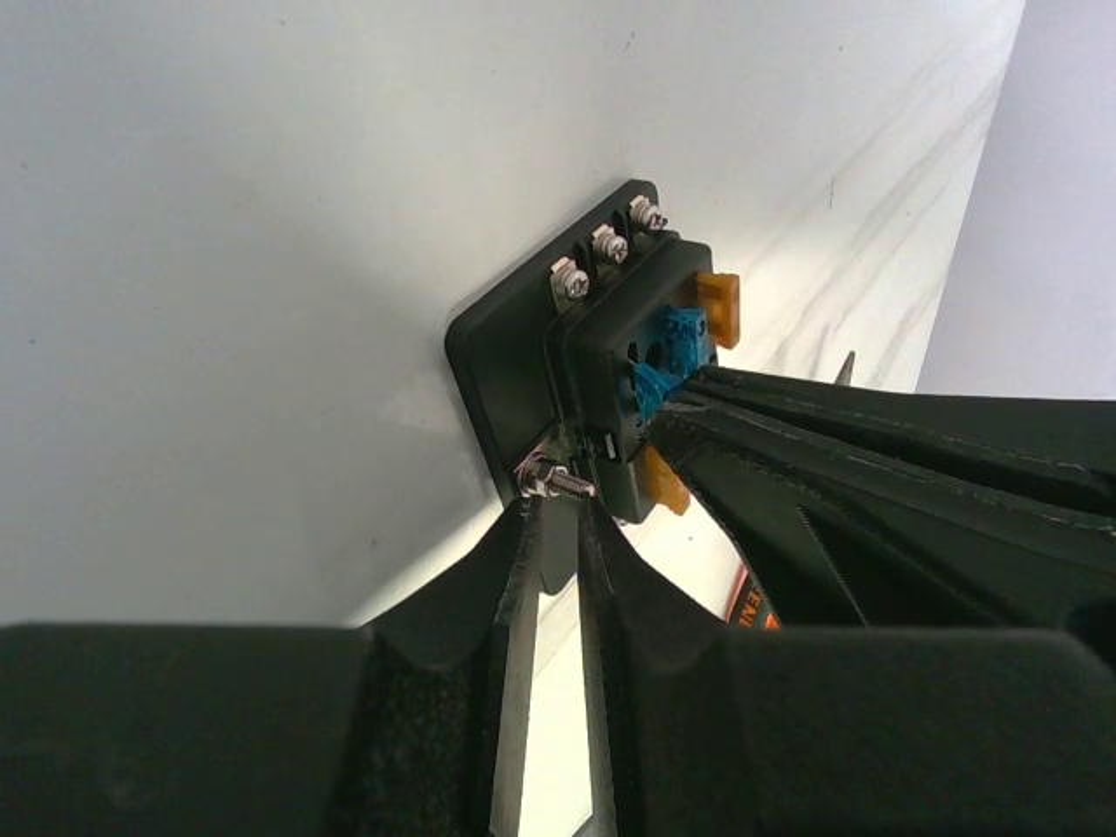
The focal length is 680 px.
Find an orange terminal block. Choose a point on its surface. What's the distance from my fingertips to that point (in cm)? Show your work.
Where the fingertips would meet: at (529, 503), depth ~ 15.0 cm
Orange terminal block: at (719, 288), depth ~ 15.2 cm
Forward = object depth - fingertip depth = 15.2 - 15.0 = 0.2 cm
Right of the fingertips ~ 4.2 cm
Down from the fingertips ~ -4.7 cm
Distance = sqrt(forward**2 + right**2 + down**2) = sqrt(0.2**2 + 4.2**2 + (-4.7)**2) = 6.3 cm
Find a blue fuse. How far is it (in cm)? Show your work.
Pixel: (684, 323)
Edge pixels: (683, 309), (692, 373)
Size in the image = sqrt((692 - 683)**2 + (373 - 309)**2) = 65 px
True size ~ 1.4 cm
Depth = focal length * true size / size in the image = 680 * 1.4 / 65 = 14.6 cm
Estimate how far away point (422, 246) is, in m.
0.12
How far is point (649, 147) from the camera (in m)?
0.17
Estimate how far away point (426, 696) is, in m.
0.04
